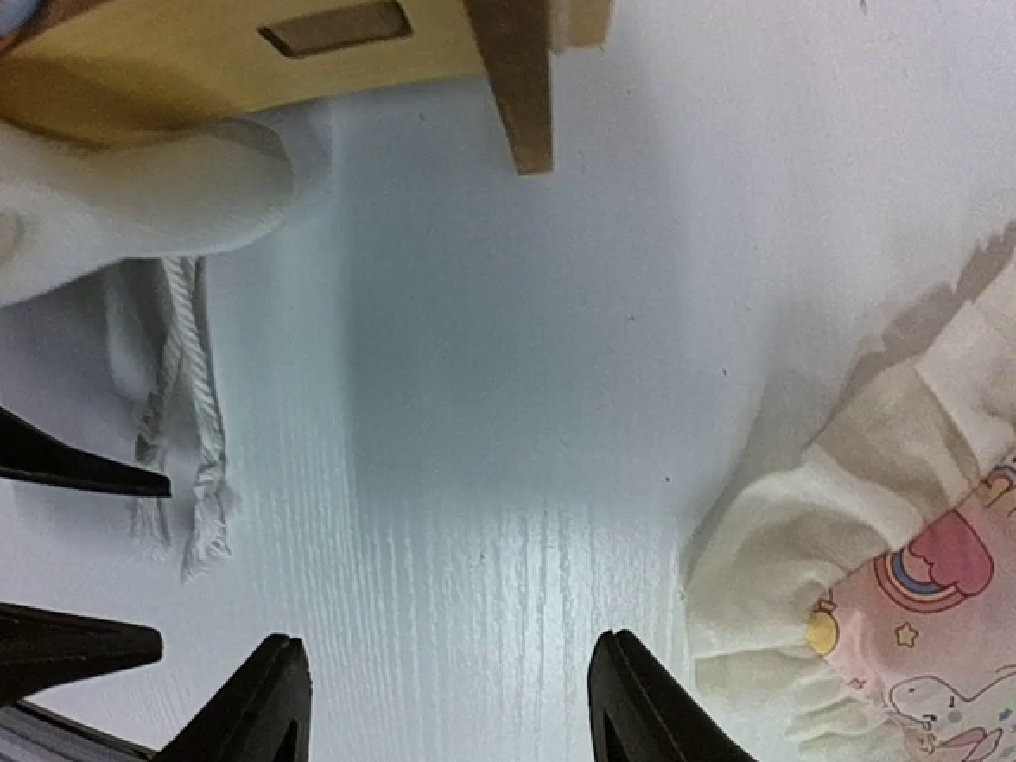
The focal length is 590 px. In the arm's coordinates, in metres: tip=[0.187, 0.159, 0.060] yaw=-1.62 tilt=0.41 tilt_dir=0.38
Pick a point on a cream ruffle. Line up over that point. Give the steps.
Cream ruffle: at (925, 431)
Where the gripper would land: (494, 526)
Error right in the picture ≈ 0.117 m
Error up in the picture ≈ 0.030 m
Picture right, in the arm's axes = (cos(yaw), sin(yaw)) = (cos(-1.62), sin(-1.62)) = (-0.049, -0.999)
Picture up, in the arm's axes = (-sin(yaw), cos(yaw)) = (0.999, -0.049)
Move = error right * picture right + error up * picture up = 0.117 * (-0.049, -0.999) + 0.030 * (0.999, -0.049) = (0.024, -0.118) m
New position = tip + move = (0.187, 0.159) + (0.024, -0.118) = (0.211, 0.041) m
Length of the move = sqrt(0.024^2 + (-0.118)^2) = 0.120 m
Lined up before the move (within 0.02 m)? 0.120 >= 0.02, so no
